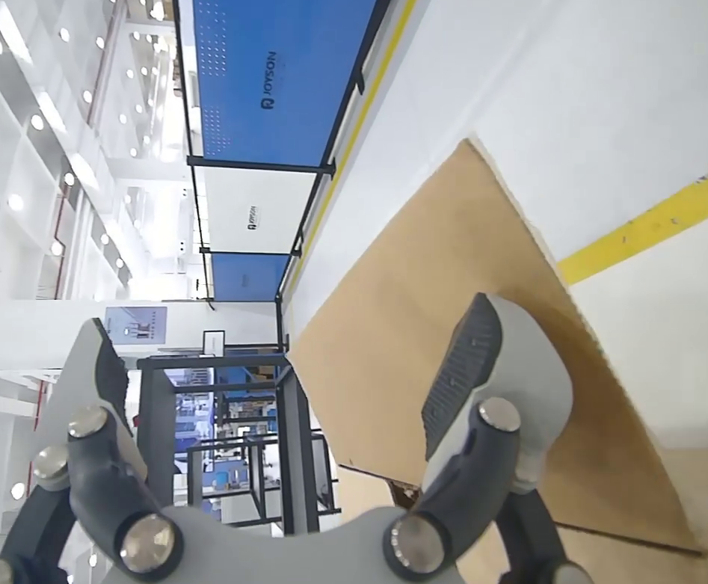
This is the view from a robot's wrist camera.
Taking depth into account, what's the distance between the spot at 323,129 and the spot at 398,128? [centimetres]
72.9 cm.

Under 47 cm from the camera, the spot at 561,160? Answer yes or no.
No.

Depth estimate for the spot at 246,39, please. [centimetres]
177.0 cm.

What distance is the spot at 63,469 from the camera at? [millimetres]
68 mm.

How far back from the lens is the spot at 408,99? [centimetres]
175.1 cm.

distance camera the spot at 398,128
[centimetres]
183.5 cm.

